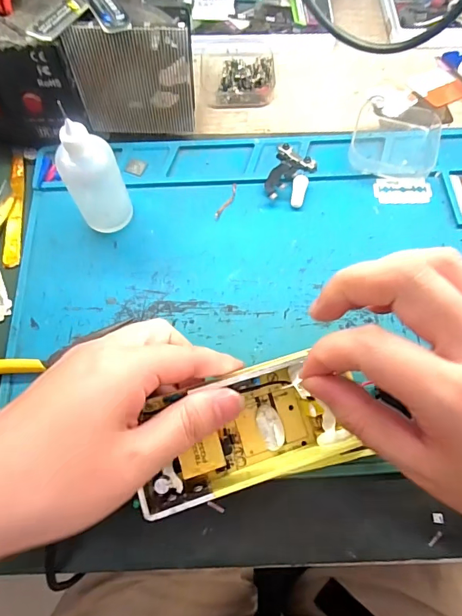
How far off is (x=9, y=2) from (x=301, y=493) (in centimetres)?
34.7

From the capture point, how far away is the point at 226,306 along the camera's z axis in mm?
277

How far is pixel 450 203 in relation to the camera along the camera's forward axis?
0.31 m

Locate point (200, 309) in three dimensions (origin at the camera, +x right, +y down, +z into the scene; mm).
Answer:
(-20, 1, 276)

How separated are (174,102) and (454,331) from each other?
0.863 feet

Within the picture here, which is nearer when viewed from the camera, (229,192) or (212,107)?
(229,192)

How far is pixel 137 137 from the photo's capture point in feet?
1.09

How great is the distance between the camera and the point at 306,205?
1.008 feet

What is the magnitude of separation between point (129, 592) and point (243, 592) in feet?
0.39

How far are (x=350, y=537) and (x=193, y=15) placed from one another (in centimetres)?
44.2

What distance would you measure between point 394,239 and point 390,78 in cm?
16.9

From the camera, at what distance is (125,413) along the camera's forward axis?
0.575ft

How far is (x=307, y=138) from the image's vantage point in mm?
328

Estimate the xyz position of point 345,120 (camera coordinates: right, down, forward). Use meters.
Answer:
(0.095, -0.156, 0.344)

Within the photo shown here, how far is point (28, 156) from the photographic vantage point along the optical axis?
0.32m

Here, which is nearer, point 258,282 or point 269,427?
point 269,427

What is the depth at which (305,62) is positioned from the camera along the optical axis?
36.9cm

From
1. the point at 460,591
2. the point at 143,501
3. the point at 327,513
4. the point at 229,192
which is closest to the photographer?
the point at 143,501

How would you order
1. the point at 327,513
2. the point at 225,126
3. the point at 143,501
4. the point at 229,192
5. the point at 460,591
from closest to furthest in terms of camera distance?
the point at 143,501 → the point at 327,513 → the point at 229,192 → the point at 225,126 → the point at 460,591

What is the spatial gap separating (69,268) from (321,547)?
0.23 m

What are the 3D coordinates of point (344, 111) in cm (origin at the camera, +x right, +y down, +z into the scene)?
(9.6, -16.6, 34.9)

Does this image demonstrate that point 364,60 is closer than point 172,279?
No

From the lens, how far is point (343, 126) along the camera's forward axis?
1.117 ft
